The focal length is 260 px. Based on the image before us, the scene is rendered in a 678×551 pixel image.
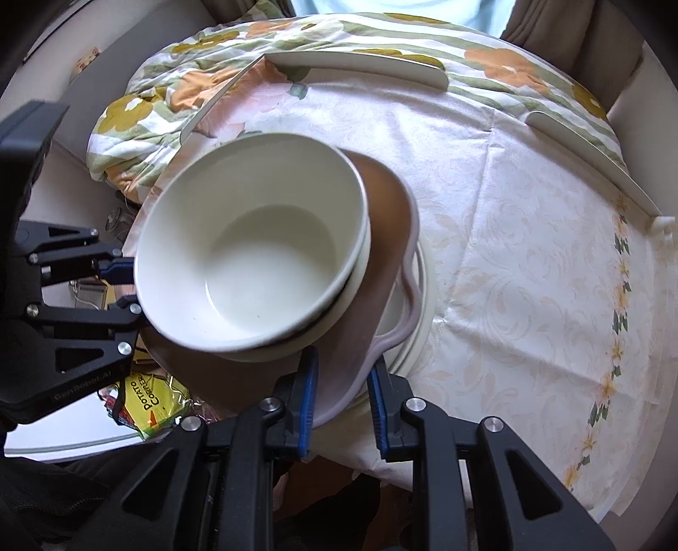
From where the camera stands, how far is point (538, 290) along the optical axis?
0.179m

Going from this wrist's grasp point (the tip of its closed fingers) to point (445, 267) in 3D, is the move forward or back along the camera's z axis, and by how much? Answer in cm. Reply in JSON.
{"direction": "forward", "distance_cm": 6.4}

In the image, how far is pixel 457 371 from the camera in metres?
0.174

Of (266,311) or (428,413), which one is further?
(266,311)

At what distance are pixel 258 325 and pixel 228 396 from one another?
0.138ft

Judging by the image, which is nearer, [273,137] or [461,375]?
[273,137]

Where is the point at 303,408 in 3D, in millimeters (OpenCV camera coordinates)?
(-13, 42, 82)

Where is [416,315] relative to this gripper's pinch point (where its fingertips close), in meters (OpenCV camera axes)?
(0.031, -0.025, -0.025)

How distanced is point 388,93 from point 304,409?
32.8 cm

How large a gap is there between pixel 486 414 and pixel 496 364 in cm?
4.1

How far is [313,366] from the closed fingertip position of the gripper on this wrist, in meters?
0.029

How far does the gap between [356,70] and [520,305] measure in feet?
1.114

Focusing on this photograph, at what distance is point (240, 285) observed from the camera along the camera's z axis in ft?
0.449

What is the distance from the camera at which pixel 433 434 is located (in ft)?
0.212

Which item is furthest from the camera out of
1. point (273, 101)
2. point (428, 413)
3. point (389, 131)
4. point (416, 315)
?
point (273, 101)

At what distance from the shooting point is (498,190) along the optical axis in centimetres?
20.3

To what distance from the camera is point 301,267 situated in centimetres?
13.6

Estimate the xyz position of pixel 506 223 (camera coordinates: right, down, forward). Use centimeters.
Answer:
(15.1, -5.9, 19.6)

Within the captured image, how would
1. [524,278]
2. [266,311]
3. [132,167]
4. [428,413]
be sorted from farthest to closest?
[132,167]
[524,278]
[266,311]
[428,413]

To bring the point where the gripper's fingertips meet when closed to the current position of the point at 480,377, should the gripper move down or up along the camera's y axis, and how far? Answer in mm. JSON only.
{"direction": "down", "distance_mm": 32}

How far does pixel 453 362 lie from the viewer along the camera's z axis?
176 mm

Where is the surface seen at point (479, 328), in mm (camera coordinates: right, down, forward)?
(109, 31, 180)

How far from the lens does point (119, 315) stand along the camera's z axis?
3.49 inches

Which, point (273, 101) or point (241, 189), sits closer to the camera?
point (241, 189)

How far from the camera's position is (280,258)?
0.140m

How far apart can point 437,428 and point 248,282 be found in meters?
0.116

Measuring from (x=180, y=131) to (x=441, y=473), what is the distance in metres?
0.928
